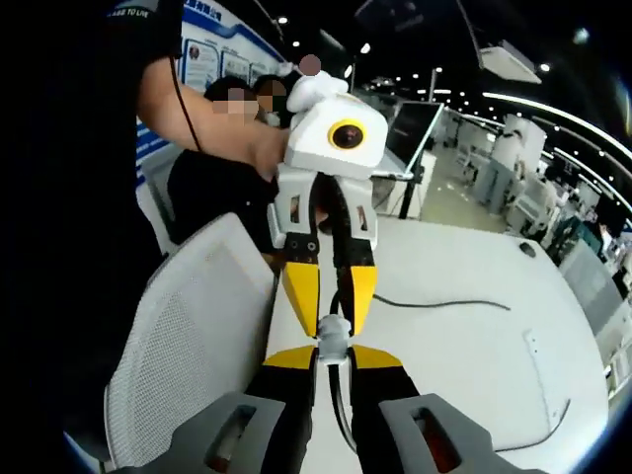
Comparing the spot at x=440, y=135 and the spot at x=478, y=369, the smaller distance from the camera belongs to the spot at x=478, y=369.
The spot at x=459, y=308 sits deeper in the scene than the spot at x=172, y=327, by 176 millimeters.
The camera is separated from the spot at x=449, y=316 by 353 millimeters.
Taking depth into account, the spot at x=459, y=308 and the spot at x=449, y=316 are 41 millimeters apart.
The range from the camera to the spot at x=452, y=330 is 327 millimeters.
